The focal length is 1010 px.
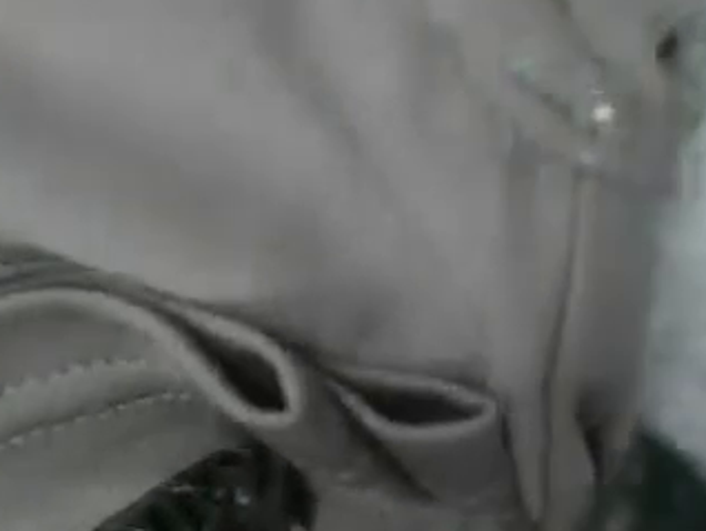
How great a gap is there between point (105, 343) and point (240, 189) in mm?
25

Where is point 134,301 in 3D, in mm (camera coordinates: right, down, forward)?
(-23, 4, 108)

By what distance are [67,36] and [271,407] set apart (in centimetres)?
4.4

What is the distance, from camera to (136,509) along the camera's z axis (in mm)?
109

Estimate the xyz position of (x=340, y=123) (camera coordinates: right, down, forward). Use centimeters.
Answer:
(-0.1, -1.4, 10.0)

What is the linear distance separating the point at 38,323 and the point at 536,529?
0.061 metres

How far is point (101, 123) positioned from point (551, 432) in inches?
2.27

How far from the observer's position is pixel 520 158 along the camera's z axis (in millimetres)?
100

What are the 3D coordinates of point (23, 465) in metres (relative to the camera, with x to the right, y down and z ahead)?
(-0.039, 0.024, 0.119)

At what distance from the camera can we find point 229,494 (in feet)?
0.375

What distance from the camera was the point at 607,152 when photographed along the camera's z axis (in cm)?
9.9

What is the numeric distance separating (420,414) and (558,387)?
0.015 metres

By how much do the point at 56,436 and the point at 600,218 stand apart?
0.219 feet

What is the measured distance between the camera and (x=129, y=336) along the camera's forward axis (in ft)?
0.367

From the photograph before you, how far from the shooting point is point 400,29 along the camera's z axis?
98 millimetres

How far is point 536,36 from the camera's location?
0.096 metres

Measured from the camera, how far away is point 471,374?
0.109 metres

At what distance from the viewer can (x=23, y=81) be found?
10.0 centimetres
